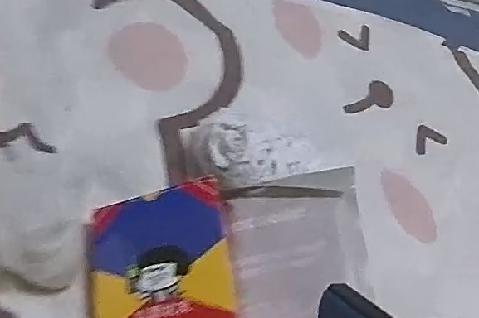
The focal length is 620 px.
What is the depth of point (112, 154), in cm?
32.2
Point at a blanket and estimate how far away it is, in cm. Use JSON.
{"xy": [318, 59], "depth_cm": 38.0}
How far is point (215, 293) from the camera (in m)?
0.243
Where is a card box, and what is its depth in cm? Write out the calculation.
Pixel: (166, 295)
Endpoints: (87, 300), (234, 282)
Size in pixels = √((234 − 87)² + (300 − 282)²) = 148 px
Physical size ≈ 6.3 cm
Distance from the camera = focal length × physical size / size in pixels = 620 × 6.3 / 148 = 26.4 cm
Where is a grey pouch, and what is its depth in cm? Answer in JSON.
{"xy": [305, 266], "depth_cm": 25.8}
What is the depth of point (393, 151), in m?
0.356
